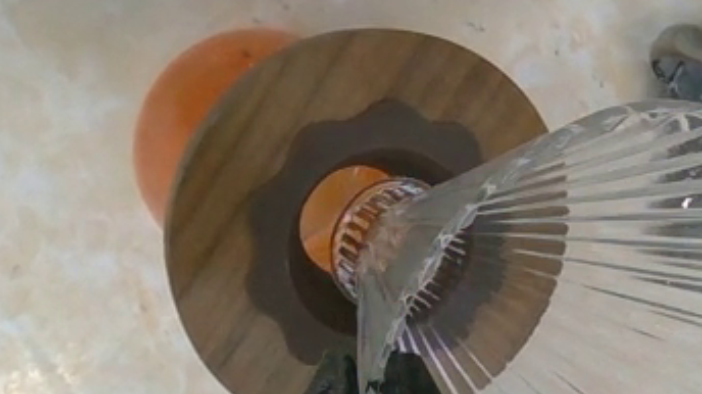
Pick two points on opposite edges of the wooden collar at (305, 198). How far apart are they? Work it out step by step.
Real size ~ 8.8 cm
Opposite edges: (187, 331), (445, 42)
Size in pixels = sqrt((445 - 187)**2 + (331 - 42)**2) = 387 px
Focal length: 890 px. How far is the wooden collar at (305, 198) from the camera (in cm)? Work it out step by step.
Depth = focal length * real size / size in pixels = 890 * 8.8 / 387 = 20.2 cm
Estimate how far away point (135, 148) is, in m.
0.321
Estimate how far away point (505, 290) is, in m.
0.205
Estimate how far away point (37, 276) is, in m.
0.321
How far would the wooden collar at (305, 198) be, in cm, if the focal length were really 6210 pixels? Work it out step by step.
Depth = focal length * real size / size in pixels = 6210 * 8.8 / 387 = 141.2 cm
